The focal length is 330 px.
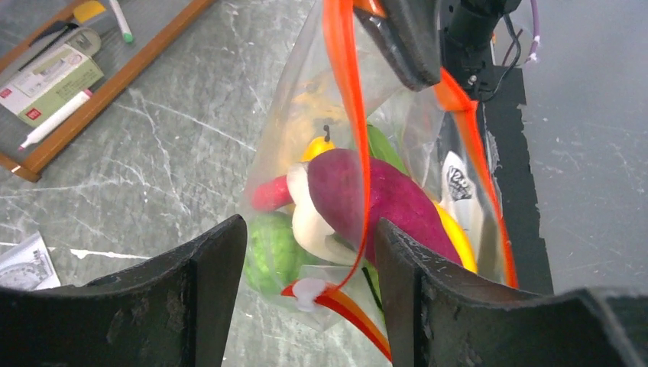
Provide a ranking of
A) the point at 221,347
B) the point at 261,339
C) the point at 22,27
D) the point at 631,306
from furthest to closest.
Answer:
the point at 22,27 → the point at 261,339 → the point at 221,347 → the point at 631,306

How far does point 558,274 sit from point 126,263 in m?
0.489

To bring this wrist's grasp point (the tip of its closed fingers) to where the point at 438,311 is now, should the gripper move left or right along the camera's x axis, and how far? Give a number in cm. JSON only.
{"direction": "right", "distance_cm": 3.0}

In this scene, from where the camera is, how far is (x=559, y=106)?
449 mm

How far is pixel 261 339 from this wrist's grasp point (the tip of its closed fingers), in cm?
24.9

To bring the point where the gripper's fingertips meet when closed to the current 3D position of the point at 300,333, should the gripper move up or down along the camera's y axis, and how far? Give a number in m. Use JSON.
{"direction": "down", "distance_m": 0.139}

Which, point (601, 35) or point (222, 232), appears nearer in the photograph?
point (222, 232)

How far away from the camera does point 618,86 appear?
0.461 meters

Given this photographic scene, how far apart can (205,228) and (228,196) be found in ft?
0.152

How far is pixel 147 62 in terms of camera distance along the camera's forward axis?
47.7 cm

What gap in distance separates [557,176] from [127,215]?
0.535 metres

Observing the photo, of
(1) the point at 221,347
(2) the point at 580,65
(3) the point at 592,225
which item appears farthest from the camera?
(2) the point at 580,65

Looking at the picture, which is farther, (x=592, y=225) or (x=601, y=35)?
(x=601, y=35)

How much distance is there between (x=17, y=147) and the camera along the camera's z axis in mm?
420

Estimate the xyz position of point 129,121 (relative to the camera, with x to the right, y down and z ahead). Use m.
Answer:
(-0.269, -0.088, 0.455)

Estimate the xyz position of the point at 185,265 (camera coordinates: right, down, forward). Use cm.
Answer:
(-3.7, 2.2, 8.9)

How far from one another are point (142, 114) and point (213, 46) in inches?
5.94

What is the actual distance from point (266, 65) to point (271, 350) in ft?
1.256

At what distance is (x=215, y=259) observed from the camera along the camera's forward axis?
0.108 m

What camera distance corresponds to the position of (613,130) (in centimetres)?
43.2

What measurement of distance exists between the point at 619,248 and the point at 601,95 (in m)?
0.221

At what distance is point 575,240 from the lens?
376mm

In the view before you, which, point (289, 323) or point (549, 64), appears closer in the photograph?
point (289, 323)

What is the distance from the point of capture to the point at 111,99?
17.82 inches

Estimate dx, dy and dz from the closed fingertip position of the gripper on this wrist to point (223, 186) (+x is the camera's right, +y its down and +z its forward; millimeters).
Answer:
(-119, -17, 265)

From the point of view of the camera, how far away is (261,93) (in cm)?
47.1

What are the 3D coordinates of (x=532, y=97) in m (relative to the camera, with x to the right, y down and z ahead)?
(0.292, -0.123, 0.455)
